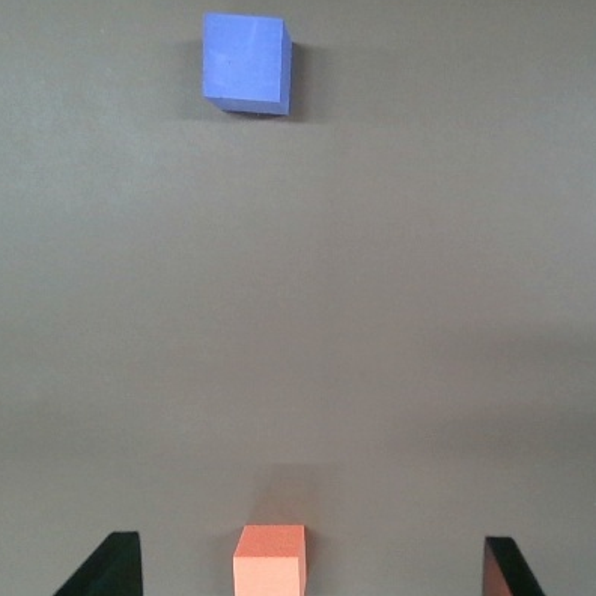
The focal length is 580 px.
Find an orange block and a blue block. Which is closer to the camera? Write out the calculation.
Orange block: at (270, 554), depth: about 53.6 cm
Blue block: at (247, 50), depth: about 43.8 cm
Depths: 43.8 < 53.6
Answer: blue block
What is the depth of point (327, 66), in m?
0.50
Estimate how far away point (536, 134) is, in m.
0.51
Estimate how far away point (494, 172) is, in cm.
51.6
